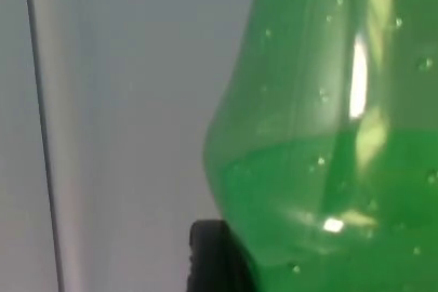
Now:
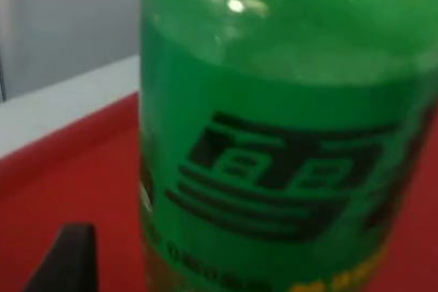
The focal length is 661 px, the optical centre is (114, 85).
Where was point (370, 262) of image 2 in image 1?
out of view
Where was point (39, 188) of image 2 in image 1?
out of view
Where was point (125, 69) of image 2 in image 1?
out of view
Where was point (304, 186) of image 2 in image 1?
out of view
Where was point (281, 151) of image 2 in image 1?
moved
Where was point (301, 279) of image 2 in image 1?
out of view
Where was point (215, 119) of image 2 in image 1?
moved
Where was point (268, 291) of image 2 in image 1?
out of view
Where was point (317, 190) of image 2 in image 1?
out of view
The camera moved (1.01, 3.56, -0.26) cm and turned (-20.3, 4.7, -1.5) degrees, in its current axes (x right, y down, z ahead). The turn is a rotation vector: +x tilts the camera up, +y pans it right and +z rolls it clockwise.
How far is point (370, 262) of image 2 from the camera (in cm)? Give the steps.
Match in image 1: out of view, so can't triangulate
Depth by eye ≈ 14.4 cm
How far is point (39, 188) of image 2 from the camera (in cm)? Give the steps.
Match in image 1: out of view, so can't triangulate
Depth by eye ≈ 30.7 cm
